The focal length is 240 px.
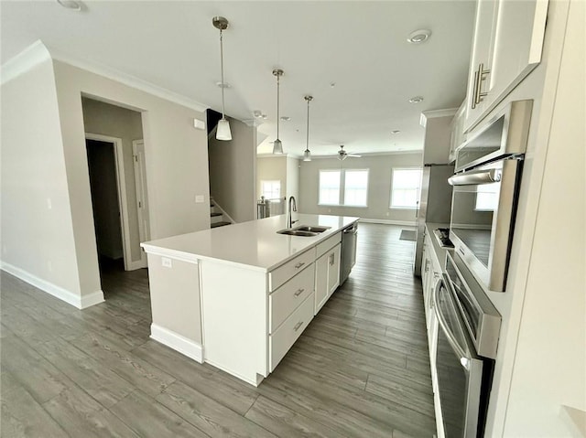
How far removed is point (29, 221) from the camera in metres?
3.12

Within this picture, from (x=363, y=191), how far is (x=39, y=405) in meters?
9.30

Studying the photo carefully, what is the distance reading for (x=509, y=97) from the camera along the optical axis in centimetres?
76

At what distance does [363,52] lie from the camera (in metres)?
2.27

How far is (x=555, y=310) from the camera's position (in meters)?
0.58

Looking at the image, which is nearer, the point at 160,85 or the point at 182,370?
the point at 182,370

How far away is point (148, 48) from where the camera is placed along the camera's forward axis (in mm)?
2299

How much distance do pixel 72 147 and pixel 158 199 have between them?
42.1 inches

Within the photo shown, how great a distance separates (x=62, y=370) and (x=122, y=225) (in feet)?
8.36

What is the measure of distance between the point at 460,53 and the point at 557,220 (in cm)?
246

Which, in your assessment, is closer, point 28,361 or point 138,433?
point 138,433

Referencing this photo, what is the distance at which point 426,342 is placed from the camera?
7.04 ft

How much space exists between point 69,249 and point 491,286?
12.0 ft

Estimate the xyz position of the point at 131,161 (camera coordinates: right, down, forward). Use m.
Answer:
(-2.61, -0.93, 3.83)

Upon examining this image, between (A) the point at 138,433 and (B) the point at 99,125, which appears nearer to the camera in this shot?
(A) the point at 138,433

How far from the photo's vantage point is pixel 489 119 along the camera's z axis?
894 mm

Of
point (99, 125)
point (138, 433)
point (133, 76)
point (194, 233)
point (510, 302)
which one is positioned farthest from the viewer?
point (99, 125)

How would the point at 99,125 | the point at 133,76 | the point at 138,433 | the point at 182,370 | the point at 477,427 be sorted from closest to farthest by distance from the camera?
1. the point at 477,427
2. the point at 138,433
3. the point at 182,370
4. the point at 133,76
5. the point at 99,125

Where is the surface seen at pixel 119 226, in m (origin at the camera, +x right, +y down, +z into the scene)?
(-3.05, 0.13, 4.17)

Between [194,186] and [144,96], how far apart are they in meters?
1.35

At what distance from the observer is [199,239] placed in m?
2.13

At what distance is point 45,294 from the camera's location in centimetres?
295

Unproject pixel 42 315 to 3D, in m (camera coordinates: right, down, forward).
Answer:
(-2.62, 1.02, 2.49)
